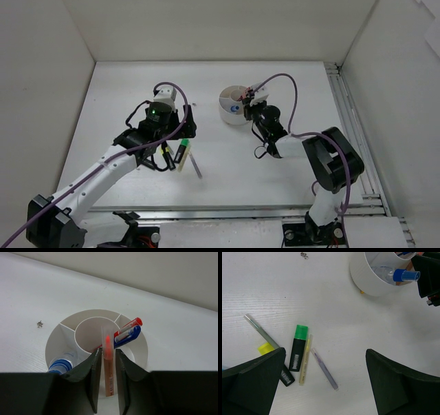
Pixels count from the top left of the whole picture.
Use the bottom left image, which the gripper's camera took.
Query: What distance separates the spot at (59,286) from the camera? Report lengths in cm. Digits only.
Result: 43.1
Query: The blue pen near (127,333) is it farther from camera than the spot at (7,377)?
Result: Yes.
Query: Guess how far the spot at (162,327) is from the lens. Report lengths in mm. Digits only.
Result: 349
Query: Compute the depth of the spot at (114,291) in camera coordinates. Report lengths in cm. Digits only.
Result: 43.0
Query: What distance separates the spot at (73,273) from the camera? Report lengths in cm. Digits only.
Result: 47.9
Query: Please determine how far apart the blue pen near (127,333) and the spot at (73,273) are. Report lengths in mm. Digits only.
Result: 426
